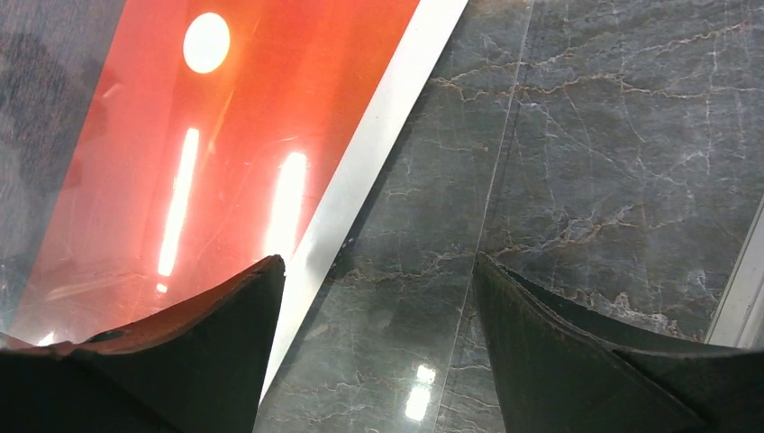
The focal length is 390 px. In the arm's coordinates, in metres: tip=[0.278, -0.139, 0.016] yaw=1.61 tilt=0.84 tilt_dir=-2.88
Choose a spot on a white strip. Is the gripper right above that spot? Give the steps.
White strip: at (377, 131)
Spot straight below the gripper: (385, 257)
Offset right in the picture ~ -0.002 m
Offset up in the picture ~ 0.051 m
Picture right, in the arm's axes = (cos(yaw), sin(yaw)) = (cos(1.61), sin(1.61)) = (-0.039, 0.999)
Picture up, in the arm's axes = (-sin(yaw), cos(yaw)) = (-0.999, -0.039)
Move = offset right * picture right + offset up * picture up = -0.002 * (-0.039, 0.999) + 0.051 * (-0.999, -0.039) = (-0.051, -0.004) m
New position = tip + move = (0.278, -0.139) + (-0.051, -0.004) = (0.227, -0.143) m
Distance to move = sqrt((-0.051)**2 + (-0.004)**2) = 0.051 m
Lined up (within 0.02 m)? 0.051 >= 0.02, so no
